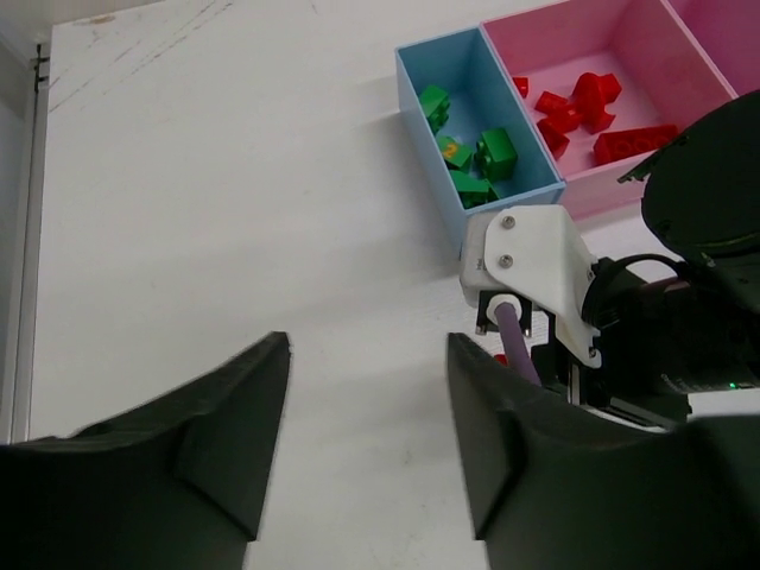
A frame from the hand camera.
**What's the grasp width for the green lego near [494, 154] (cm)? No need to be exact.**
3 centimeters

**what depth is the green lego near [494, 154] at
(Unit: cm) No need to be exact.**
38 centimeters

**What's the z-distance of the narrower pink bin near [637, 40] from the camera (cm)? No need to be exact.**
41 centimeters

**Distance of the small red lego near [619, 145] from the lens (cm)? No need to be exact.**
39 centimeters

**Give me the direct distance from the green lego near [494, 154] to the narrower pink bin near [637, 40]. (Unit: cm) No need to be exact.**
18 centimeters

